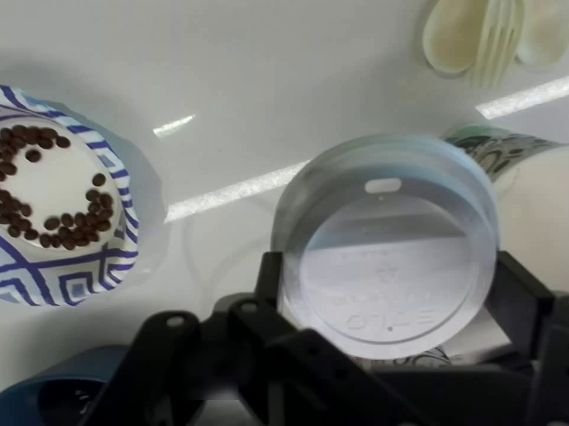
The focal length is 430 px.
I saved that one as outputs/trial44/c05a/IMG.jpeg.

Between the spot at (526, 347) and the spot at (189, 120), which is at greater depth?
spot at (189, 120)
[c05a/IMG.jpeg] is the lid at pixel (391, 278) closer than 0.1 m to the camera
no
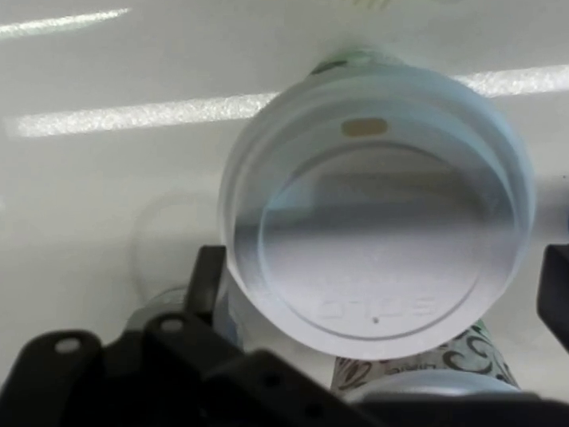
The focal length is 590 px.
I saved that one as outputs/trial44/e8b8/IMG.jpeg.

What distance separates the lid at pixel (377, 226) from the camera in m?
0.153
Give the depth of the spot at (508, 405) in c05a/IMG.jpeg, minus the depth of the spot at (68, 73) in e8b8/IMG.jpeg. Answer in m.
-0.190
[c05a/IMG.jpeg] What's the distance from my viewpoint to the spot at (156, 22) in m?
0.270
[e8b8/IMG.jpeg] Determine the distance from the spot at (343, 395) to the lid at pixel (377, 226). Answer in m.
0.087
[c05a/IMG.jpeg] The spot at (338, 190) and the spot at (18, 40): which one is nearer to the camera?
spot at (338, 190)
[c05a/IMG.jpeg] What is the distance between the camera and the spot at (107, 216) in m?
0.317
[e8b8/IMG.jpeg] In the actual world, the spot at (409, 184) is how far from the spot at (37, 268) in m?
0.249
